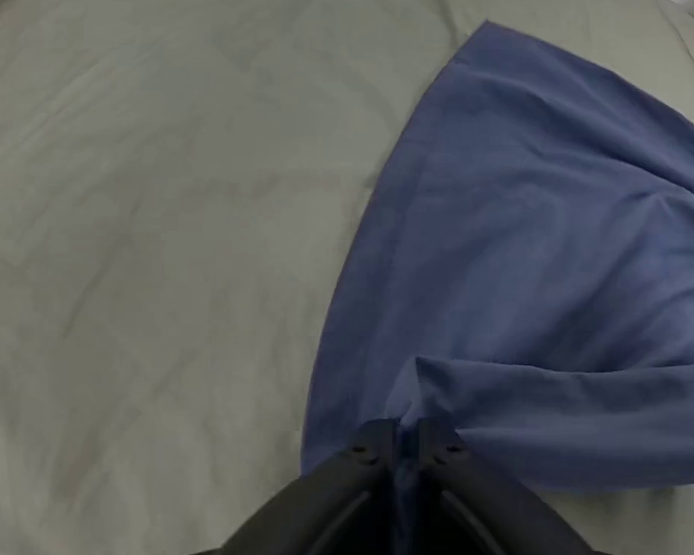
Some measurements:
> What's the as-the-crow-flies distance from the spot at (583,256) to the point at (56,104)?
0.343 m
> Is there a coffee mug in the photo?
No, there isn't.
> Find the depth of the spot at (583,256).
0.207 m
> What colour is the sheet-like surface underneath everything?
It is a dull greyish beige.
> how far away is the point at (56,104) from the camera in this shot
0.229 m
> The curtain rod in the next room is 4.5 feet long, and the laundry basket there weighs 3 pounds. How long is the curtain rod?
4.5 feet
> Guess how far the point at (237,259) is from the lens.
0.195 m
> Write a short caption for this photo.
A dark gripper holds the folded edge of a blue cloth on a pale fabric surface.
